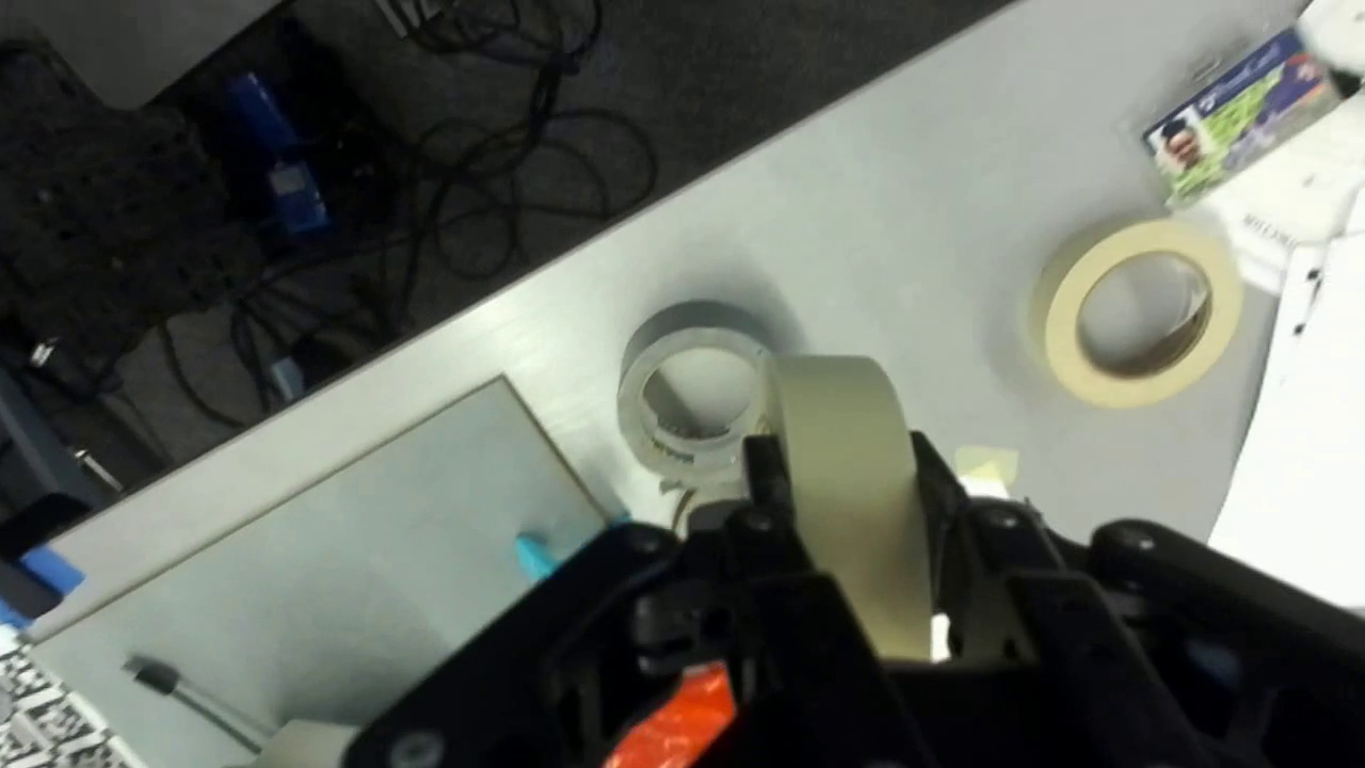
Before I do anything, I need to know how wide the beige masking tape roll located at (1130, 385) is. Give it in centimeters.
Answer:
about 12.0 cm
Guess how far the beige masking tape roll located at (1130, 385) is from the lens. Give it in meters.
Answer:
about 0.492 m
